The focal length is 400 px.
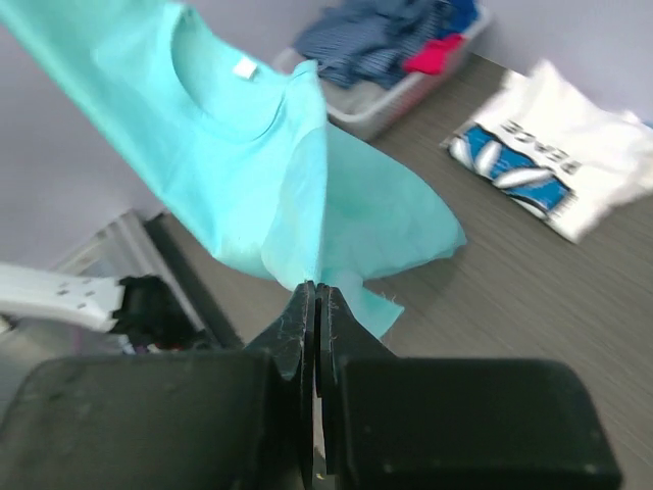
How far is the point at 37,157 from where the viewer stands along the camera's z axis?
2.147 feet

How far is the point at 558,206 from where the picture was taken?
570 millimetres

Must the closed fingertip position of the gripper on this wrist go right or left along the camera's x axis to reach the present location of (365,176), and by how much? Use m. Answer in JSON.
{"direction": "right", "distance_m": 0.031}

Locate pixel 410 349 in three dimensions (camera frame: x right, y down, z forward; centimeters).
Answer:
(11.6, 14.8, 56.2)

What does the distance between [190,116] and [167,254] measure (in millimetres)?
487

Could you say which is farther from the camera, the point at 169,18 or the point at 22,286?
the point at 22,286

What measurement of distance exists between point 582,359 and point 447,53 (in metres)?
0.503

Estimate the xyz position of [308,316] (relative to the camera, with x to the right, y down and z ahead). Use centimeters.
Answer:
(-0.5, 1.9, 10.4)

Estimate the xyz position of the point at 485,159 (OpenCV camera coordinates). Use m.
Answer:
(0.249, -0.134, 0.632)

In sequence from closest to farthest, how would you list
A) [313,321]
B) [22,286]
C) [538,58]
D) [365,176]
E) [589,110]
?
[313,321]
[365,176]
[22,286]
[589,110]
[538,58]

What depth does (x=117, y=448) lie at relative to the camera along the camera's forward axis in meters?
0.030

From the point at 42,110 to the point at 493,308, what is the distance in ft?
2.439

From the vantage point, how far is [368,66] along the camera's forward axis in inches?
26.07

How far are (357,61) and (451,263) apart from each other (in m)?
0.368

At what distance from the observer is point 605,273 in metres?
0.544

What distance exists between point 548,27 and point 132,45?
642mm

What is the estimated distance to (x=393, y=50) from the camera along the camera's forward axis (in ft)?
2.201

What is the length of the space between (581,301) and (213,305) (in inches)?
21.78

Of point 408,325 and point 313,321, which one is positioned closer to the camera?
point 313,321

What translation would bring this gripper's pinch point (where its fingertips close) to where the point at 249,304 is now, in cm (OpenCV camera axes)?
(-12.7, 8.1, 50.8)

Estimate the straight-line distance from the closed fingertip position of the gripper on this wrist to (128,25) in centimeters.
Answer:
29.6

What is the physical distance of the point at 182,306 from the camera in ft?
2.230

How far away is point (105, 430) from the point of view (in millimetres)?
31

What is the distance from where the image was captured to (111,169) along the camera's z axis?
74.5 centimetres

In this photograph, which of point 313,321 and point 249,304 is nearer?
point 313,321

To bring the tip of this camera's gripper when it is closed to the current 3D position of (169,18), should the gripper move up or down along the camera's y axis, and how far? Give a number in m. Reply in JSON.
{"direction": "up", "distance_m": 0.199}

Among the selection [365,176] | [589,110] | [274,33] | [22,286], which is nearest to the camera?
[365,176]
